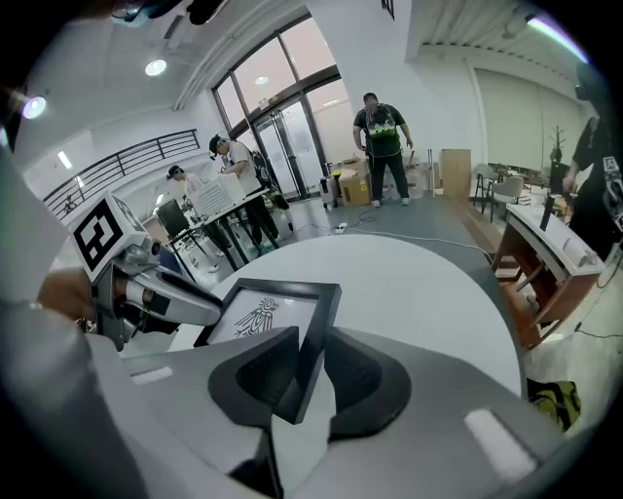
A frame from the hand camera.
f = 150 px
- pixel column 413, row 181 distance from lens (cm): 186
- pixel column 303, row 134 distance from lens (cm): 284
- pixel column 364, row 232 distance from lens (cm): 162
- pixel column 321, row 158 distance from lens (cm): 304
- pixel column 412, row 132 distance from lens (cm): 179
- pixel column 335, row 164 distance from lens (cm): 283
